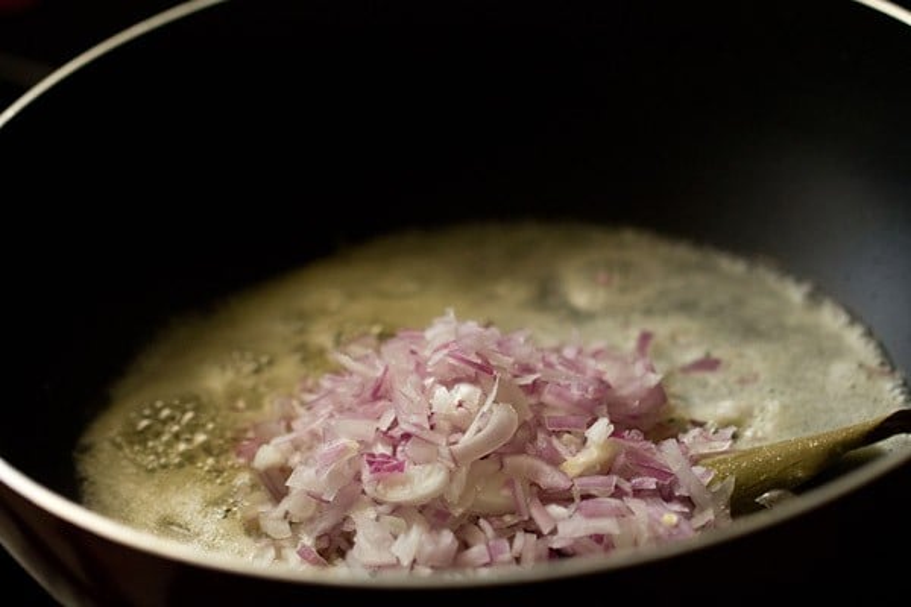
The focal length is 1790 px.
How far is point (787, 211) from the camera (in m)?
0.426
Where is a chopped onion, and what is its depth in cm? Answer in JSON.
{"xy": [477, 456], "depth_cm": 33.8}
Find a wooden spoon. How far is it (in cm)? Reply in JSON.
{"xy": [797, 459], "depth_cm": 35.2}
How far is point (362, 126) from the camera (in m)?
0.449
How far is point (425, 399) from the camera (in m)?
0.350
